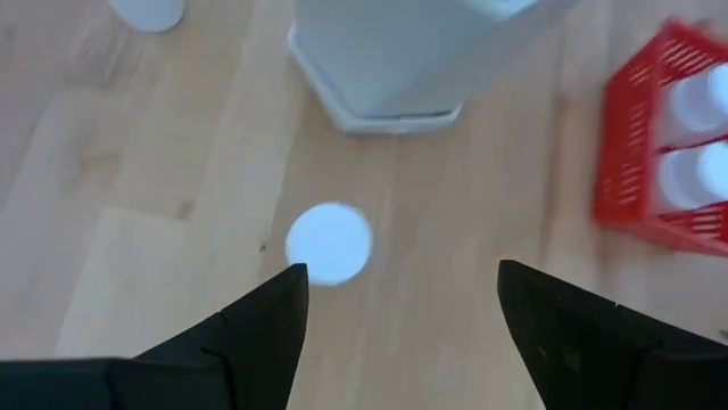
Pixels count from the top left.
Roughly where is the white-capped bottle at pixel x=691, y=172 relative to the camera, in m? Use x forward, y left, z up for the axes and give x, y, z.
[0.229, -0.204, 0.023]
